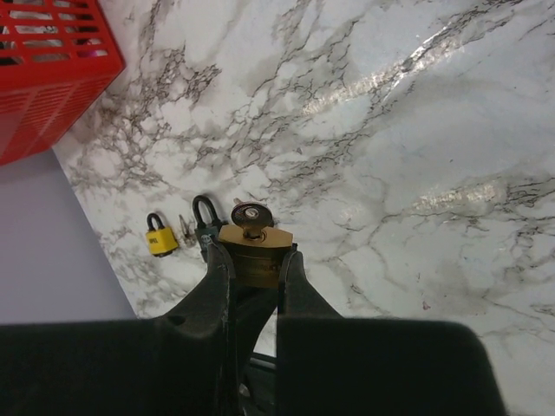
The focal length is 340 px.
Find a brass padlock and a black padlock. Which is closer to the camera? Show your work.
Brass padlock: pixel (162, 243), depth ≈ 51.4 cm
Black padlock: pixel (205, 231), depth ≈ 43.1 cm
Comparison: 43.1 < 51.4
Closer to the camera: black padlock
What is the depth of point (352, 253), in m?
0.334
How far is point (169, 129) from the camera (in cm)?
43.6
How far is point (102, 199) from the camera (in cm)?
65.1
